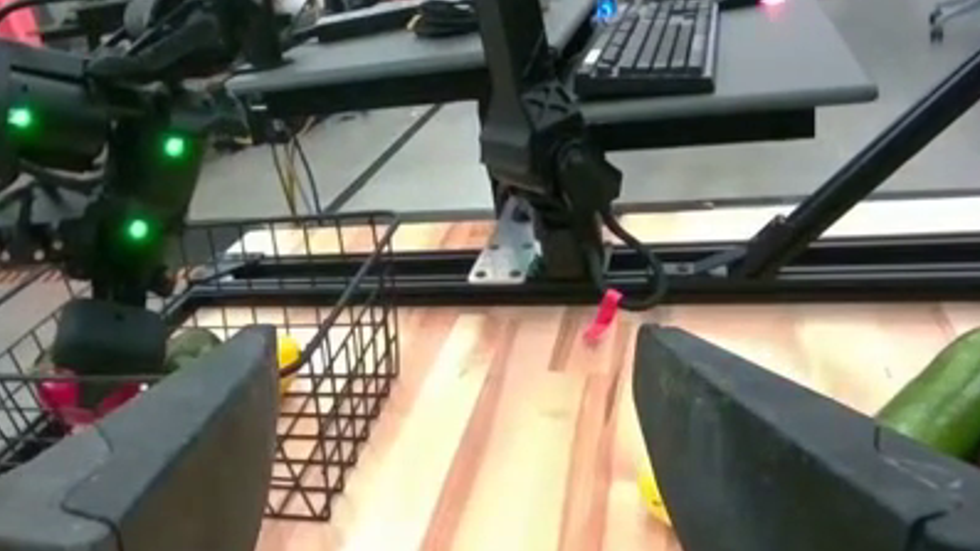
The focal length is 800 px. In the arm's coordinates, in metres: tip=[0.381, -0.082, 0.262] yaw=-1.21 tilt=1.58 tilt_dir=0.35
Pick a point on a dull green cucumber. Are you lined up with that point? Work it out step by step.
Dull green cucumber: pixel (949, 408)
Going straight down, the gripper lands: below the image
Offset right in the image: about 0.256 m
Offset up in the image: about 0.260 m
Image right, in the arm's axes = (cos(yaw), sin(yaw)) = (cos(-1.21), sin(-1.21)) = (0.353, -0.936)
Image up, in the arm's axes = (-sin(yaw), cos(yaw)) = (0.936, 0.353)
Move = offset right * image right + offset up * image up = 0.256 * (0.353, -0.936) + 0.260 * (0.936, 0.353) = (0.334, -0.148) m
New position = tip + move = (0.381, -0.082) + (0.334, -0.148) = (0.715, -0.230) m
Distance to move = sqrt(0.334^2 + (-0.148)^2) = 0.365 m
Lined up (within 0.02 m)? 0.365 >= 0.02, so no
